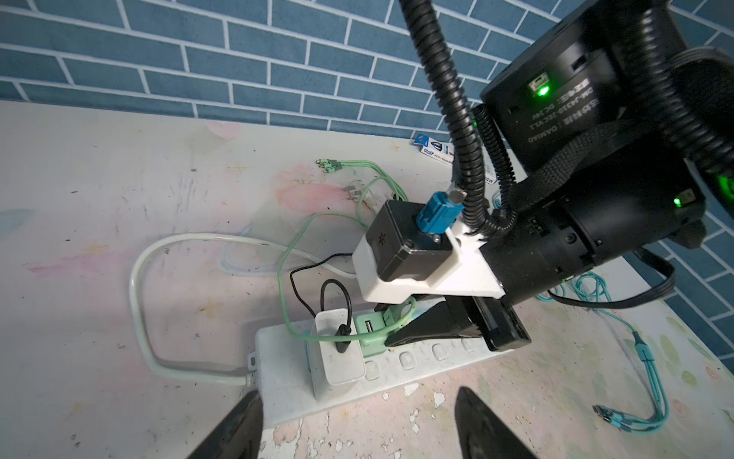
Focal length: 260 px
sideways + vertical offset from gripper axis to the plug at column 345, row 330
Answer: 0.3 inches to the left and 2.0 inches down
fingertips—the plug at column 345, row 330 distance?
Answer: 4.1 inches
